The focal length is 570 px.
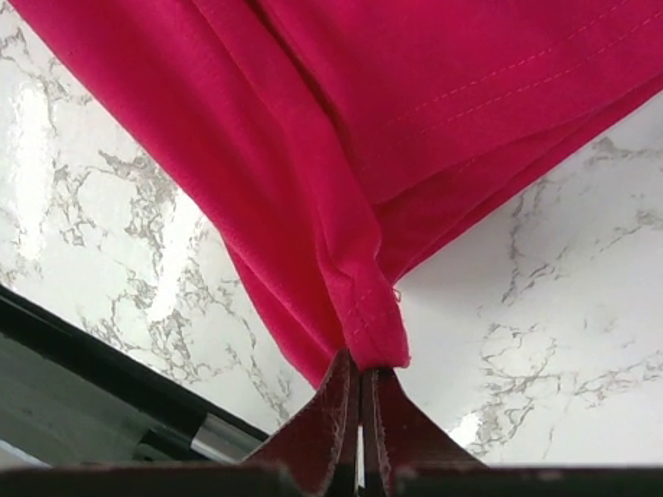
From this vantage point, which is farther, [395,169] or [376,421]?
[395,169]

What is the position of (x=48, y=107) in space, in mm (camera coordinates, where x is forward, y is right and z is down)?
(225, -107, -53)

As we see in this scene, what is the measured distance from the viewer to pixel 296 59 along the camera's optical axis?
17.0cm

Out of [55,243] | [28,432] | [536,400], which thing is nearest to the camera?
[536,400]

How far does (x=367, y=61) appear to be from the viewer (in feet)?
0.535

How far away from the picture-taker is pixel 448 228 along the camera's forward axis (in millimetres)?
185

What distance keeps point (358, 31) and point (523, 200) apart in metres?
0.072

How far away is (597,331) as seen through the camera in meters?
0.194

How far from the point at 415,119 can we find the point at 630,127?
0.061 m

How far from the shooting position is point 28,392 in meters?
0.345

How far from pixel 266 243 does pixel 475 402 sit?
0.385 ft

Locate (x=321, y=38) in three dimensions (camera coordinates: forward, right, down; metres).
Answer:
(0.162, -0.003, -0.058)

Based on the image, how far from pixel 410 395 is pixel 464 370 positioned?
30mm

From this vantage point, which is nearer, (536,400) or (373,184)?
(373,184)

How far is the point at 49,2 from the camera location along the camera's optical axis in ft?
0.586

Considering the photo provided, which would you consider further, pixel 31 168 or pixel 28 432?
pixel 28 432

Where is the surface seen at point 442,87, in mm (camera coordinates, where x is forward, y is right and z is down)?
(161, 32, -45)

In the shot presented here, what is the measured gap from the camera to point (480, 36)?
0.150 meters

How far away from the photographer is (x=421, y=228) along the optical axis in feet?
0.610

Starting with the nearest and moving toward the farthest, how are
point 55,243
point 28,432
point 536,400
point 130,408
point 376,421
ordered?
point 376,421 < point 536,400 < point 55,243 < point 130,408 < point 28,432

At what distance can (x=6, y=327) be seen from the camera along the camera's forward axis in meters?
0.320

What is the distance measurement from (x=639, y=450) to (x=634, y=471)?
0.223 meters

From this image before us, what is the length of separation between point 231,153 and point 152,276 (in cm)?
10.0
